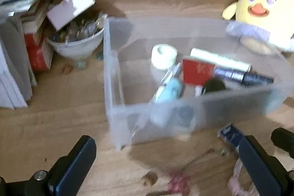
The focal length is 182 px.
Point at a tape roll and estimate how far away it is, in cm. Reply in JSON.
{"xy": [164, 55], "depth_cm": 26.9}
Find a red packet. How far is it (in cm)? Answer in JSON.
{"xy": [197, 71], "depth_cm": 26.6}
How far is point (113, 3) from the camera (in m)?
0.31
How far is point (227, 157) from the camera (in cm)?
20.0
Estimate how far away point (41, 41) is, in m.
0.22
